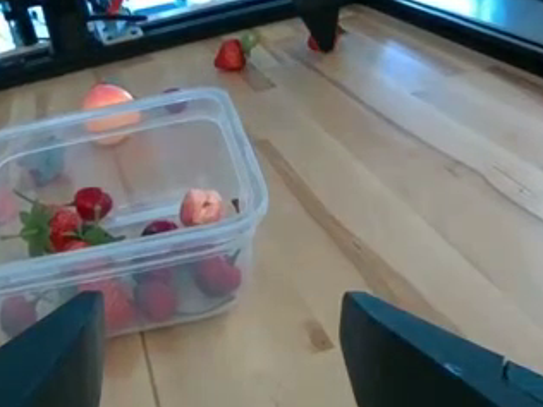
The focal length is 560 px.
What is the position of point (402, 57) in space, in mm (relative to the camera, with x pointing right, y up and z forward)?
(124, 141, 571)

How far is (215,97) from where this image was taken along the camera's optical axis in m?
0.36

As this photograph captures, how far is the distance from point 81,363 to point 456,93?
0.46 metres

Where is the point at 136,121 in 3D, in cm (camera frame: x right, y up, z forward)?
(-9.0, 5.5, 36.4)

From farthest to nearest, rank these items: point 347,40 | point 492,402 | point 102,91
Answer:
point 347,40, point 102,91, point 492,402

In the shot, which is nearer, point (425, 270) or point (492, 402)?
point (492, 402)

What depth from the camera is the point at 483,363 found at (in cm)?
8.0

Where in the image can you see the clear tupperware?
(88, 230)

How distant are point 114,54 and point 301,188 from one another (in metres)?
0.41

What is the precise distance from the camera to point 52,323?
0.275 feet

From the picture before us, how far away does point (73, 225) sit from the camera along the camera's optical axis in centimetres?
31.4

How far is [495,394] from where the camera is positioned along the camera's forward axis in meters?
0.07

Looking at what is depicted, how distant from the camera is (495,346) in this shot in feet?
0.85

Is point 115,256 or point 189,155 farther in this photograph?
point 189,155

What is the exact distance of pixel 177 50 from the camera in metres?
0.69

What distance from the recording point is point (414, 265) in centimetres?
31.0

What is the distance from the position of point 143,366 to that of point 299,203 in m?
0.15

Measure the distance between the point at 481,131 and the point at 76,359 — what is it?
0.40 meters
